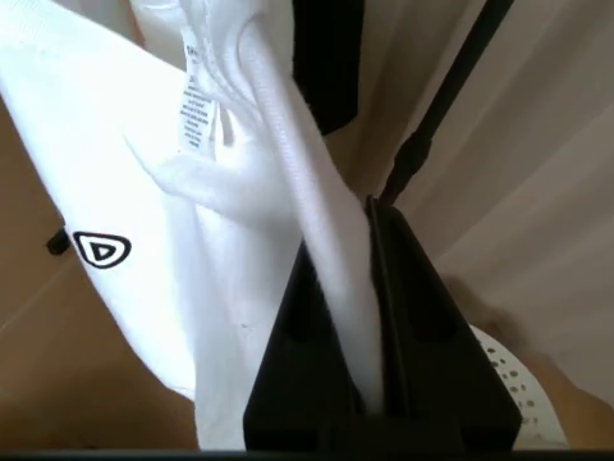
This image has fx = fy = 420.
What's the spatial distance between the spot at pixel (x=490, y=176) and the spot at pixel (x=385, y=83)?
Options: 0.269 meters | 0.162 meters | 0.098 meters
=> 0.269 meters
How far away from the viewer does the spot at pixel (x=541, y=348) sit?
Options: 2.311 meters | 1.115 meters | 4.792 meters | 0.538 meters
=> 1.115 meters
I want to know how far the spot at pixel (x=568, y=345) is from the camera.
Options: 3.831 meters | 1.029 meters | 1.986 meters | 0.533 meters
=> 1.029 meters
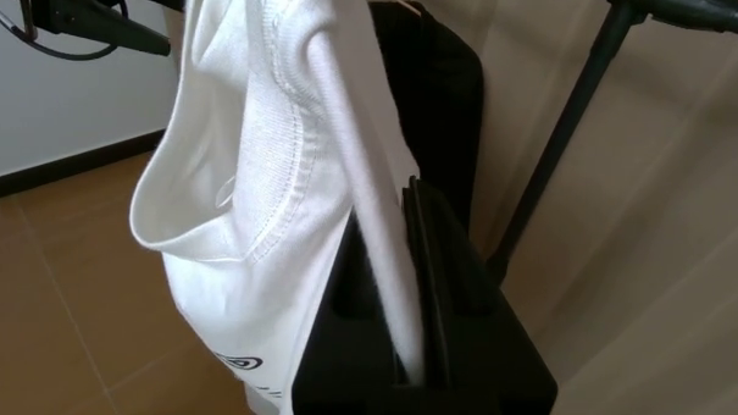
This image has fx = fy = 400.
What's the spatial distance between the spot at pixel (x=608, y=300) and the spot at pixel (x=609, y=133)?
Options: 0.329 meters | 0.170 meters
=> 0.329 meters
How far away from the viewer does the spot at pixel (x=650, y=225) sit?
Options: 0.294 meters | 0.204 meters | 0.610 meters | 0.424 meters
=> 0.610 meters
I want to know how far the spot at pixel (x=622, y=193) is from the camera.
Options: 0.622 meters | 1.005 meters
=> 0.622 meters
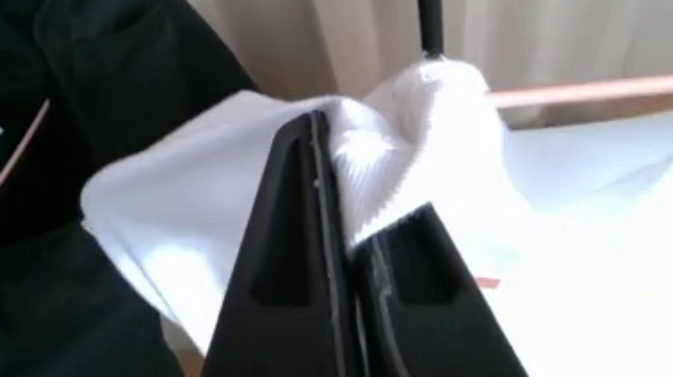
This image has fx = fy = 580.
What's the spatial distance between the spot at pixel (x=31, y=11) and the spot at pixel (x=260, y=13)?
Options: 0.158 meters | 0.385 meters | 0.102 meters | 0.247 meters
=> 0.385 meters
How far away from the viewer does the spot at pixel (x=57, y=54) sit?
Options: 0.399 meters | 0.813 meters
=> 0.399 meters
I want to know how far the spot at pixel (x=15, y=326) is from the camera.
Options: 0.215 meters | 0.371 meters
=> 0.371 meters
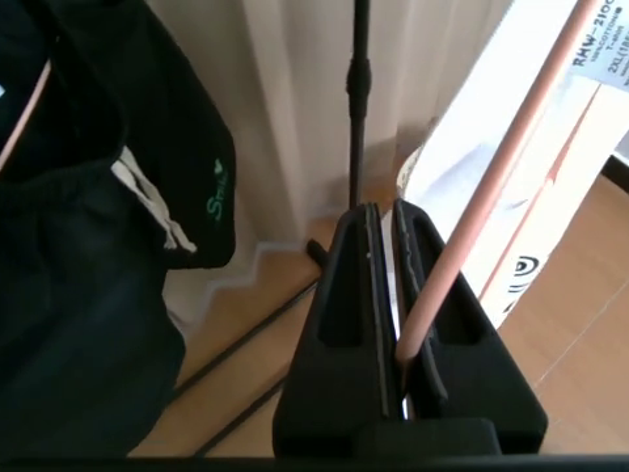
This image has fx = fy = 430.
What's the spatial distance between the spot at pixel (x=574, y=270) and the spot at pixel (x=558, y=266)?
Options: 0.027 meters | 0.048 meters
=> 0.048 meters
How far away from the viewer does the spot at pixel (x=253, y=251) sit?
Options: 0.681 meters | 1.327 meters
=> 1.327 meters
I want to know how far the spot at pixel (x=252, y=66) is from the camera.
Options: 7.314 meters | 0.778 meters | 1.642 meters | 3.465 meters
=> 0.778 meters
